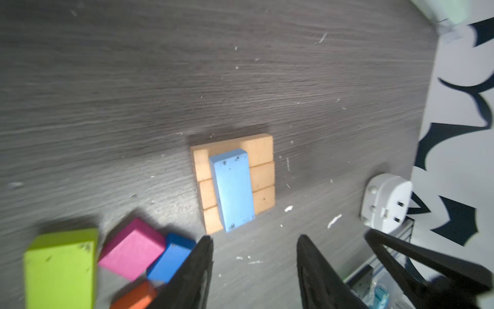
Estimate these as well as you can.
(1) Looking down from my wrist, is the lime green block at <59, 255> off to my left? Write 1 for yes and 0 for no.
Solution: 1
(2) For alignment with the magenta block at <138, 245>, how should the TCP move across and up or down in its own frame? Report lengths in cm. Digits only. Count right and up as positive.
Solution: (-8.2, -2.7)
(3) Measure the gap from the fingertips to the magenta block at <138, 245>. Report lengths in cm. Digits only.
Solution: 8.9
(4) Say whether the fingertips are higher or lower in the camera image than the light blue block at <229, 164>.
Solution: lower
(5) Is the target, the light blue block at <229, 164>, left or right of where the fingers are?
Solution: left
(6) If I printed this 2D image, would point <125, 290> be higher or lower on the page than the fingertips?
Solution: lower
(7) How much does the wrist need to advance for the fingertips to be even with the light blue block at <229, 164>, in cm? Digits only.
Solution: 5.1
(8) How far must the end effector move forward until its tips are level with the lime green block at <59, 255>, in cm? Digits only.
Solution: 0.6
